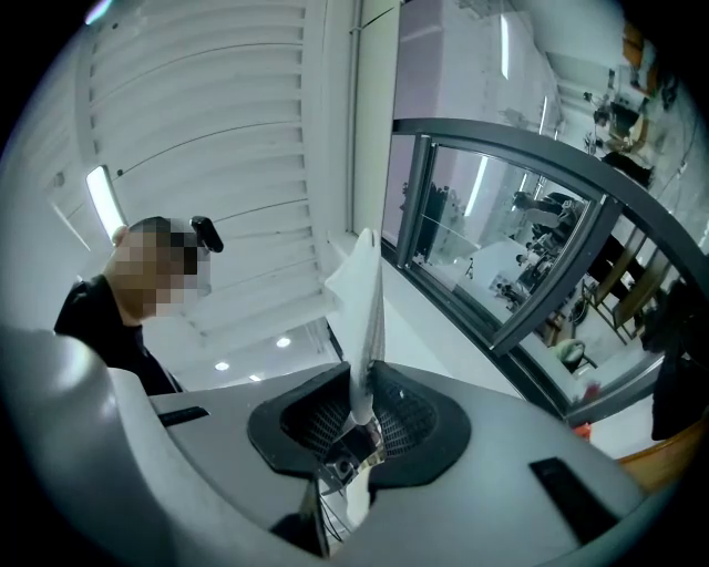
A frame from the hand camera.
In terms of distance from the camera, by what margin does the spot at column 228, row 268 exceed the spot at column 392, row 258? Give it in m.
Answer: The gap is 0.24 m.
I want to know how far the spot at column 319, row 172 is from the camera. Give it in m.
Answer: 1.24 m, roughly.
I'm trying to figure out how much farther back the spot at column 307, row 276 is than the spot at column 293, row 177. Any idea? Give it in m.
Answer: 0.81 m.
